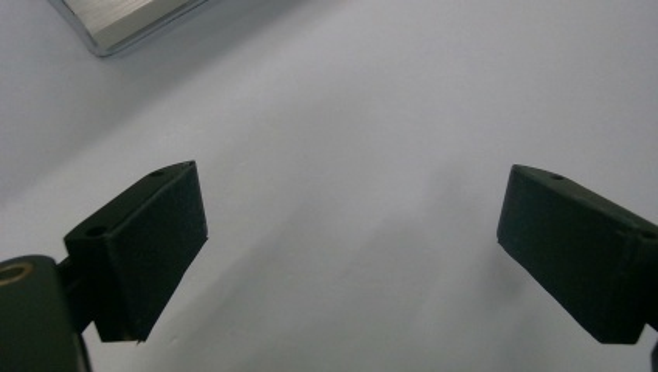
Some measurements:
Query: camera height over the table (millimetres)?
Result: 124 millimeters.
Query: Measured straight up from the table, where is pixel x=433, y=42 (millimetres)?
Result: 0 millimeters.
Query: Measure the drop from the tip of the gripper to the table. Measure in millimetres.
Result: 21 millimeters.
